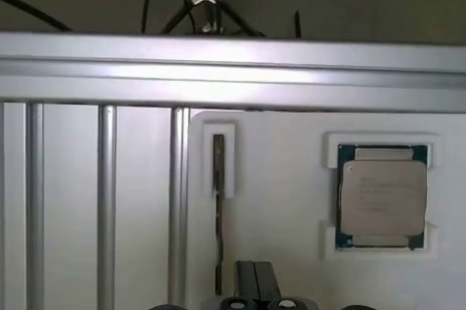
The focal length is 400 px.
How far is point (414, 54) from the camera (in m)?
0.209
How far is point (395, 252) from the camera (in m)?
0.197
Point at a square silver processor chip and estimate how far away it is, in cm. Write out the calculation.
Pixel: (382, 193)
Edges: (340, 202), (426, 202)
Apparent size = 426 - 340 = 86 px
True size ≈ 4.1 cm
Distance from the camera = focal length × true size / apparent size = 400 × 4.1 / 86 = 19.1 cm
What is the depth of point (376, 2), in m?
1.042
